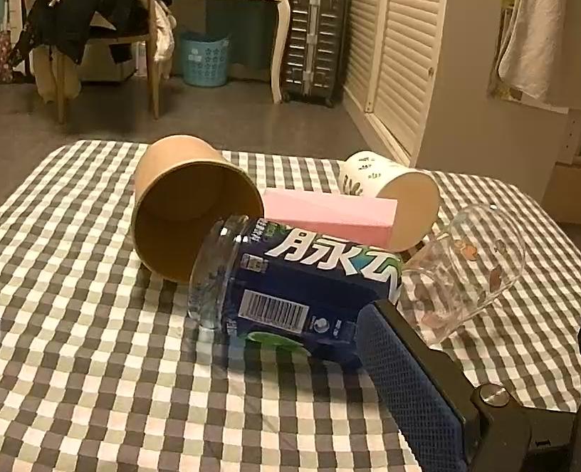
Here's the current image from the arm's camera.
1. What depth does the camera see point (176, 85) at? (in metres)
2.420 m
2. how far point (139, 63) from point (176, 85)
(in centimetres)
25.9 cm
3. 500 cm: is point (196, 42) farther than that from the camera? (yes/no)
No
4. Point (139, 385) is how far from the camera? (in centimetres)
21.1 cm
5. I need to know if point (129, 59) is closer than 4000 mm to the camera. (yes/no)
Yes
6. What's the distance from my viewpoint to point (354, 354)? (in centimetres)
23.2 cm
